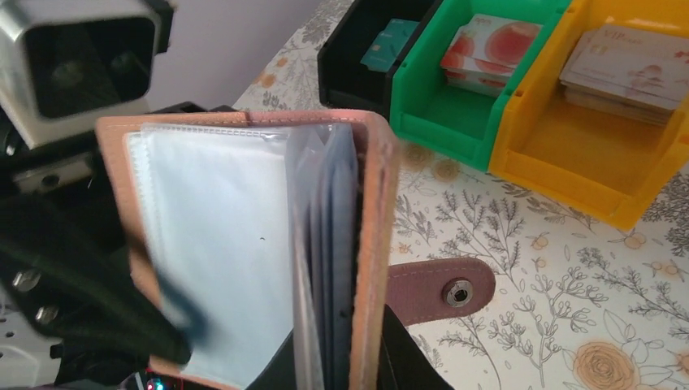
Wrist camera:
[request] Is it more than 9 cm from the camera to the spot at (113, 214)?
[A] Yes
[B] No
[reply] A
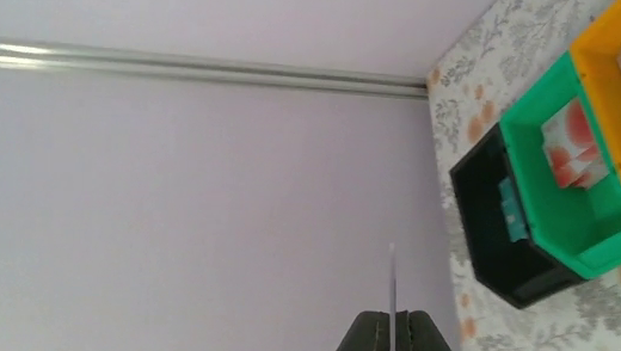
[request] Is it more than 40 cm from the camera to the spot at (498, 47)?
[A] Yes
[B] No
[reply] A
